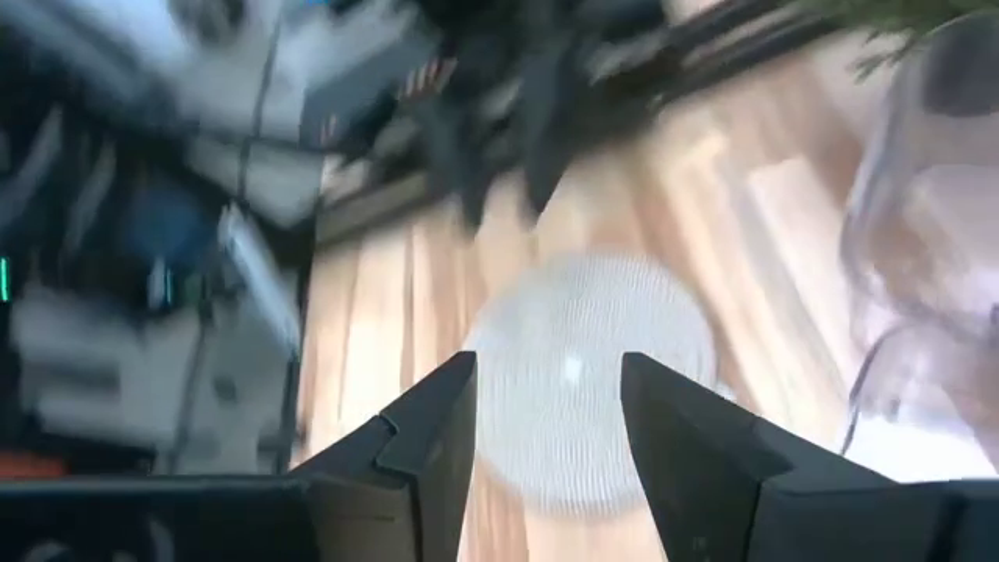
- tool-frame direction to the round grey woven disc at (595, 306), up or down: Down.
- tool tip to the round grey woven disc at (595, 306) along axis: 26.7 cm.
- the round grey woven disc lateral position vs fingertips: 6.2 cm right.
